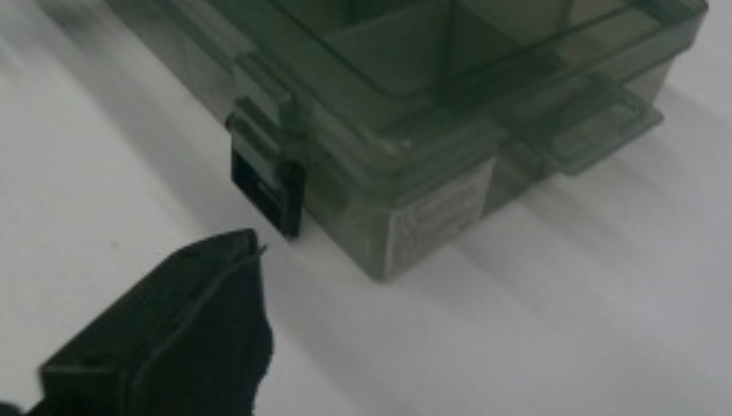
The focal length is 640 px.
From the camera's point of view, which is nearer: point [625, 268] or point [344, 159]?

point [344, 159]

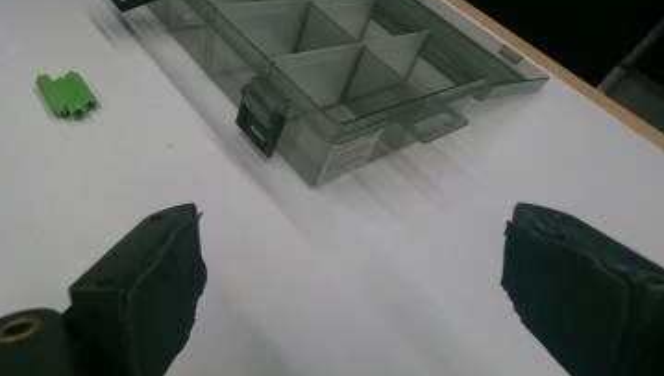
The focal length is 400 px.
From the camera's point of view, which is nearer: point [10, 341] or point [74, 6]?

point [10, 341]

